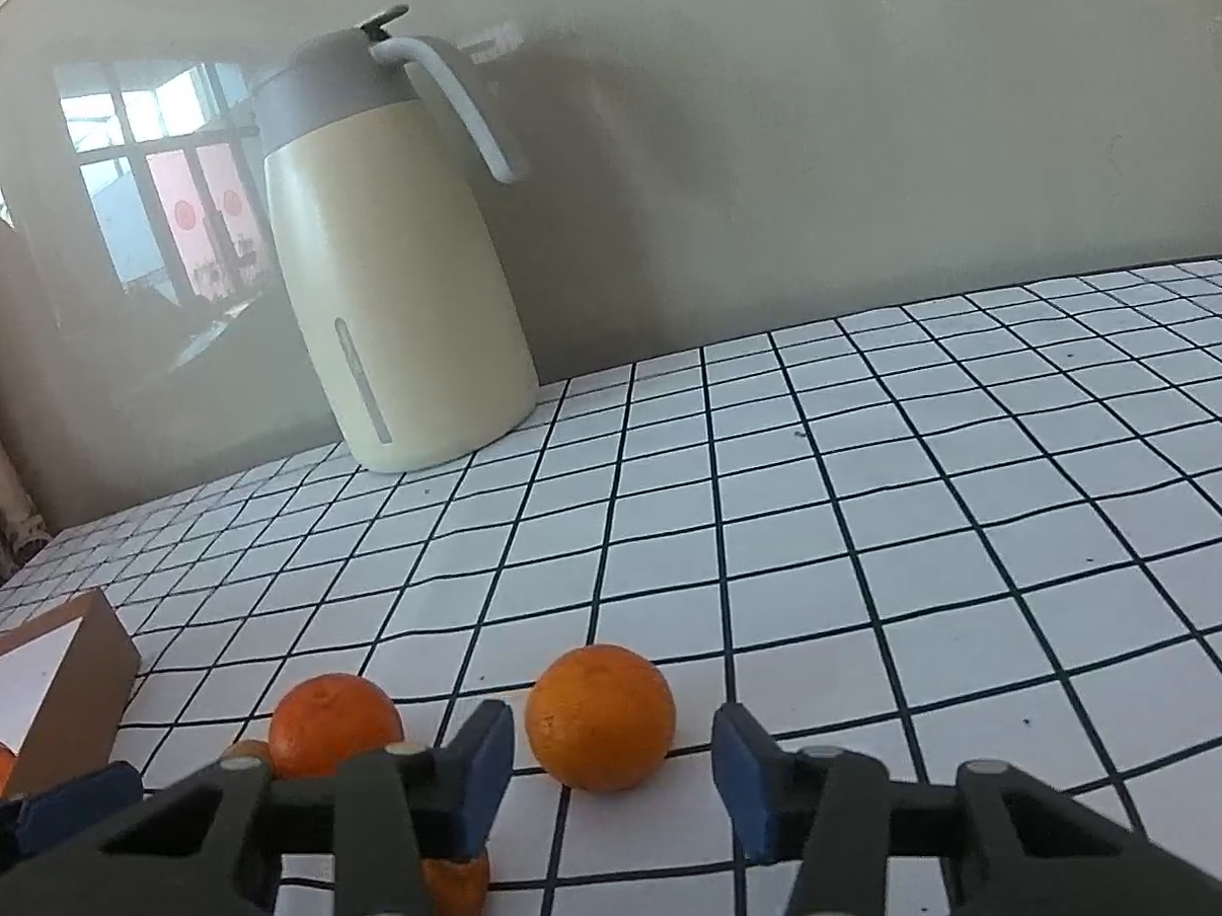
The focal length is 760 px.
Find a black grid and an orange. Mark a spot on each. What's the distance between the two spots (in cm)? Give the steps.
Black grid: pixel (1116, 531), depth ≈ 22.1 cm
Orange: pixel (598, 718), depth ≈ 18.4 cm
Difference across the image ≈ 18.4 cm
Depth difference = 22.1 − 18.4 = 3.7 cm
Straight-line distance = √(difference across the image² + depth difference²) = √(18.4² + 3.7²) = 18.8 cm
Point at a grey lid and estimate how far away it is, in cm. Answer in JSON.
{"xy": [333, 78], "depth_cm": 34.8}
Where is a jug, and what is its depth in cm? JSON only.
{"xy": [401, 298], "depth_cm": 40.2}
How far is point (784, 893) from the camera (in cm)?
15.5
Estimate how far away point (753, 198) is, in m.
0.478
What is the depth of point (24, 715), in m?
0.316
